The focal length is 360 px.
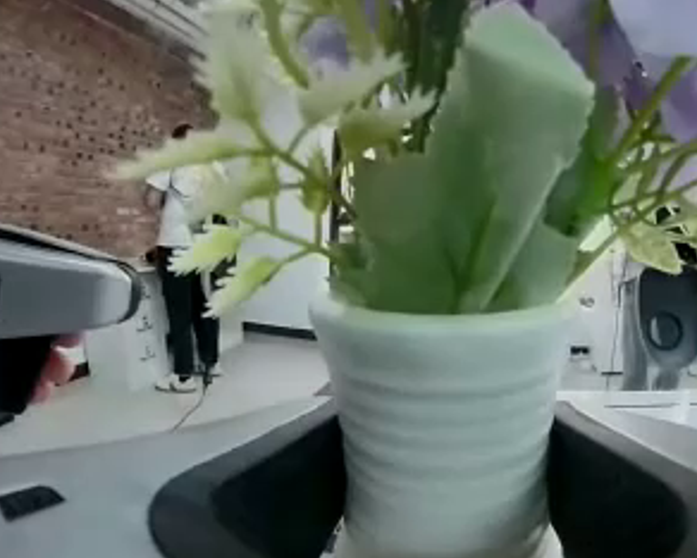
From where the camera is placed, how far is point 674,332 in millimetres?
1100

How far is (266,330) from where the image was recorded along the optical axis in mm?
3421

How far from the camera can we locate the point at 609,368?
2.07 meters

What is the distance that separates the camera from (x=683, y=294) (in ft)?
3.50

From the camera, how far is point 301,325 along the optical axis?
3.27 m

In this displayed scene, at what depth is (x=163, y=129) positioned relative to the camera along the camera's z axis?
2.75m
